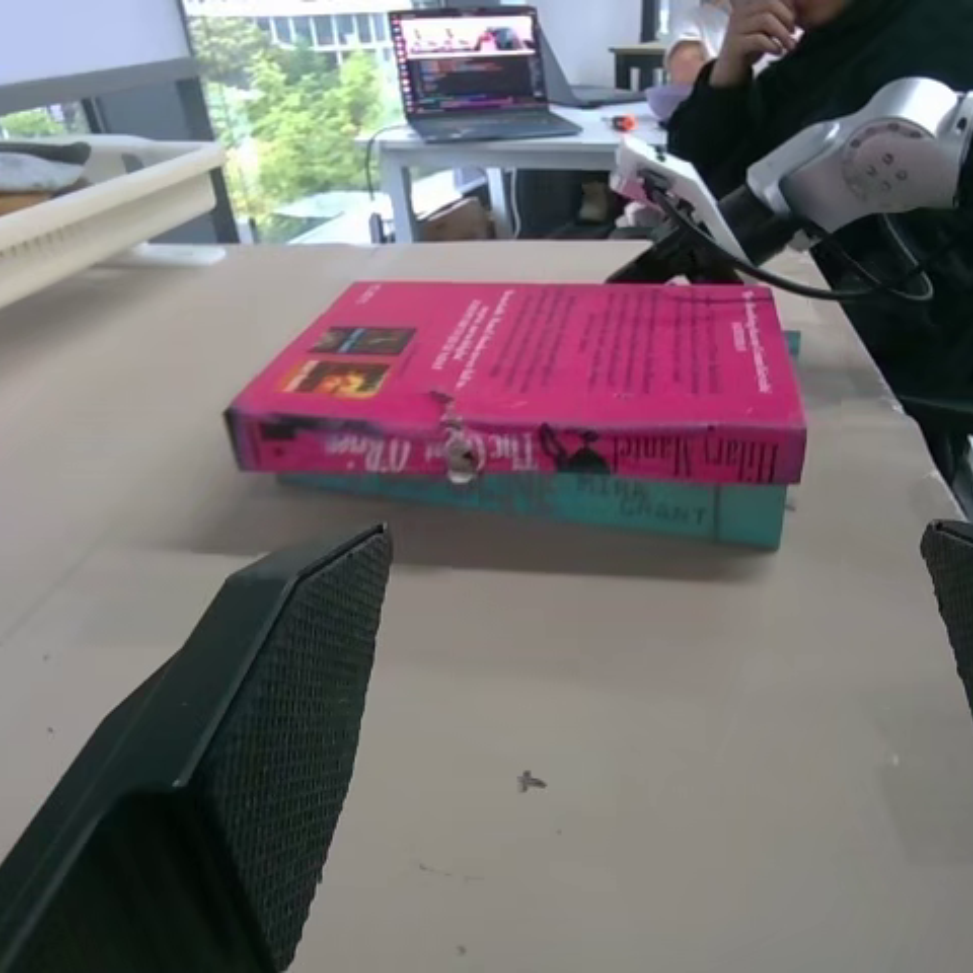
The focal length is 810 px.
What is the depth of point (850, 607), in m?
0.292
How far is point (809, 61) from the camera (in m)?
0.888
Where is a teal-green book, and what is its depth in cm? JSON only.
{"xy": [603, 505], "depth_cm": 33.3}
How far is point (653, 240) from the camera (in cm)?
47.9
